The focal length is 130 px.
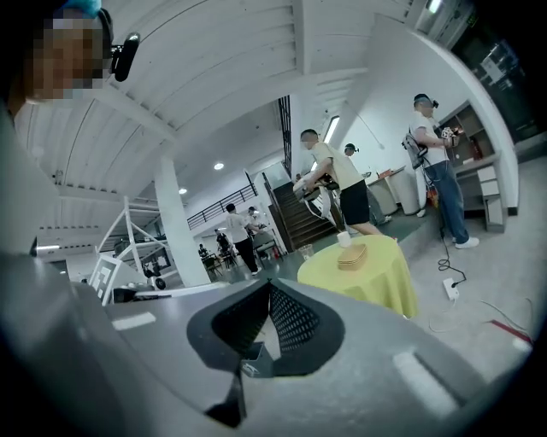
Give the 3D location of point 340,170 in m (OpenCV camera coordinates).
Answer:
(0.632, -0.420, 1.075)

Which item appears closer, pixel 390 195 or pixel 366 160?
pixel 390 195

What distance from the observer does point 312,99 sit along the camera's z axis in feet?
5.539

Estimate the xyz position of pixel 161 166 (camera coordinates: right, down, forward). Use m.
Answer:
(-1.544, -0.690, 1.394)

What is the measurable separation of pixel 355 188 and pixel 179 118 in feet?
7.437

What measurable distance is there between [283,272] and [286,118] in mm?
3792

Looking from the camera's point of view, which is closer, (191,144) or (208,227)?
(191,144)

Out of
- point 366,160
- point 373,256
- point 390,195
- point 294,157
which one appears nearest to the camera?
point 373,256

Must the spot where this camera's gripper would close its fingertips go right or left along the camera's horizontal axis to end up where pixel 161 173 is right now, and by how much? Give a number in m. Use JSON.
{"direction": "left", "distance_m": 1.486}

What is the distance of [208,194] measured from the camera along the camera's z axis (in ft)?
25.201

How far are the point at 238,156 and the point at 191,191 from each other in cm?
407.0

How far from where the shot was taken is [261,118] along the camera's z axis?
4.967 metres

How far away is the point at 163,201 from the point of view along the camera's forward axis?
4.469 feet

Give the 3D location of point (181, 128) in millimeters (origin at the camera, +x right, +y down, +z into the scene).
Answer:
(-1275, -1228, 1382)

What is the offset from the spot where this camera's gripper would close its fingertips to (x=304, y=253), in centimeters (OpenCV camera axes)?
(21.5, 18.9, 68.9)

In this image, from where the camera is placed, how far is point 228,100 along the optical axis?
1.303m

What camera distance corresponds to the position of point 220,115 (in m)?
1.382

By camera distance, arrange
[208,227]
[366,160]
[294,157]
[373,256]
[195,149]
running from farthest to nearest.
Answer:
[208,227] > [195,149] > [294,157] > [366,160] > [373,256]

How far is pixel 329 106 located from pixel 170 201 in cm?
333.9

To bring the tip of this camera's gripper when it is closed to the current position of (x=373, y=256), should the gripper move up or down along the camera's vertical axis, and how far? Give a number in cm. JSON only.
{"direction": "down", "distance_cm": 14.2}

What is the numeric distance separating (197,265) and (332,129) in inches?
139.12

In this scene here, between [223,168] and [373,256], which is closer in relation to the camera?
[373,256]

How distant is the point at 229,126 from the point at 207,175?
11.606 ft

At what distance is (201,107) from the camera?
125.8 centimetres

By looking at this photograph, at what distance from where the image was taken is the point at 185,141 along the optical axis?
1.453 metres

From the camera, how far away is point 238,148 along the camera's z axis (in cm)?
626.2

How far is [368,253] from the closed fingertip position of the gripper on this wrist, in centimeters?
68.1
